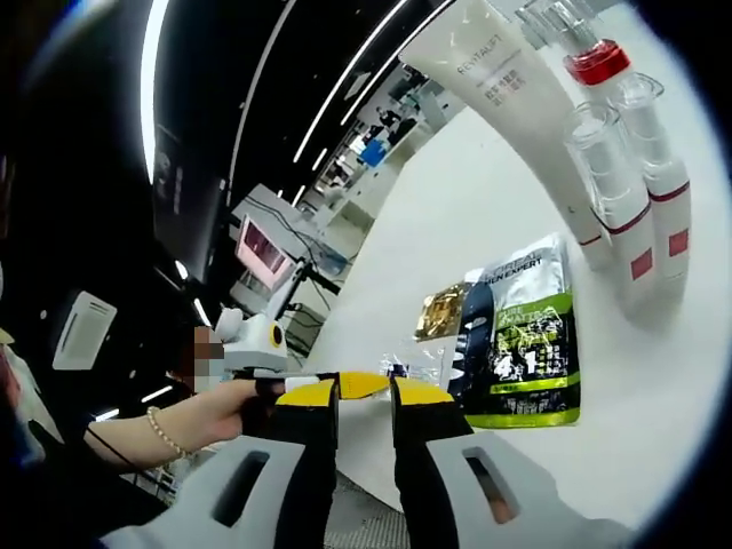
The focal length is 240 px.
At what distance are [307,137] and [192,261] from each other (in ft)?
15.791

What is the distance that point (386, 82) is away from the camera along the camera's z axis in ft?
13.124

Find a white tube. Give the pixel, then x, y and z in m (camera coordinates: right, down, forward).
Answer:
[503, 103], at (0.066, -0.081, 0.078)

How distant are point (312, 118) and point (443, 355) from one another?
5471 millimetres

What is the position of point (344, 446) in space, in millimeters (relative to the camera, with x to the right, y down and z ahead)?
(-23, 212, 244)

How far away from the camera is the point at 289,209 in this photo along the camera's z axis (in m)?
4.638

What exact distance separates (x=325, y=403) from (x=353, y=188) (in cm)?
361.2

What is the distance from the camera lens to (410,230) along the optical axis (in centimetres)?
51.0

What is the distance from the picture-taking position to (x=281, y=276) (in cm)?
81.9

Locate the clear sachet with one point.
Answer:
(414, 364)

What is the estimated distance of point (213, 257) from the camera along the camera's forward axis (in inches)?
32.16

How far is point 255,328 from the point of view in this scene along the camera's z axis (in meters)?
0.245

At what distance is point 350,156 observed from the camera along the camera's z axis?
4807 mm

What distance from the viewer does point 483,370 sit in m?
0.165

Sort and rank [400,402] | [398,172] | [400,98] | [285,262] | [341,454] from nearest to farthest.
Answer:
[400,402] < [341,454] < [285,262] < [398,172] < [400,98]

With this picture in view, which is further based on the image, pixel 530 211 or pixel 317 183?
pixel 317 183

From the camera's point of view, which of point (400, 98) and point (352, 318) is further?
point (400, 98)

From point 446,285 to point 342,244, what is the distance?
12.311ft

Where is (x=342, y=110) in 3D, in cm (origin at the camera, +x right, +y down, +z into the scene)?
(-45.7, -365.5, 446.7)
